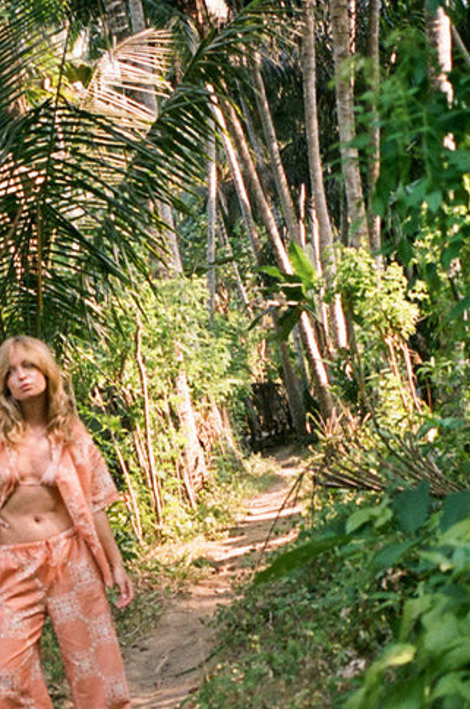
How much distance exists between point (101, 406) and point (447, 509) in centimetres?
802

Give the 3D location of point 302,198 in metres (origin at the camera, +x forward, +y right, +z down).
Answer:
(27.99, 1.44, -3.40)

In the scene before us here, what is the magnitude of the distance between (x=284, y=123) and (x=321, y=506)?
23.9m

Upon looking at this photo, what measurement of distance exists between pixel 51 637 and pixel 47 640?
37mm

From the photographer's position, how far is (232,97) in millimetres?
8156

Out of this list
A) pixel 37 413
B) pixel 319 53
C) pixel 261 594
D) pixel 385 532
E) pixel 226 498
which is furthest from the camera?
pixel 319 53

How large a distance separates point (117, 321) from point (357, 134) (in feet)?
16.6

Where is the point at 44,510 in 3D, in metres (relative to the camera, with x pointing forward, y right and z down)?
(5.30, -0.80, 0.66)

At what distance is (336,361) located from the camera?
12911mm

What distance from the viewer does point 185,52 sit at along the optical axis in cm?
1112

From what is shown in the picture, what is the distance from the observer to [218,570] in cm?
950

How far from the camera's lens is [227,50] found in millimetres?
7902

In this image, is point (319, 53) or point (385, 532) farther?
point (319, 53)

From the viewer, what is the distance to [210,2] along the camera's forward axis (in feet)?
65.6

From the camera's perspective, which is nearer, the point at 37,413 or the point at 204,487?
the point at 37,413

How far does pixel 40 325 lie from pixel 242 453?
9416mm

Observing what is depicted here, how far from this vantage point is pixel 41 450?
533cm

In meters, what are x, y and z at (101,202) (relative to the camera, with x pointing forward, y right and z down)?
(7.95, -0.84, -0.95)

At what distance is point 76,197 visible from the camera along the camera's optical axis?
309 inches

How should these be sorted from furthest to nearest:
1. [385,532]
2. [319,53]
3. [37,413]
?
[319,53]
[37,413]
[385,532]

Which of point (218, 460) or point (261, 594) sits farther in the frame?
point (218, 460)

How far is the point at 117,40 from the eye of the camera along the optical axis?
1020cm

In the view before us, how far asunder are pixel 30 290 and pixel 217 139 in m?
1.56
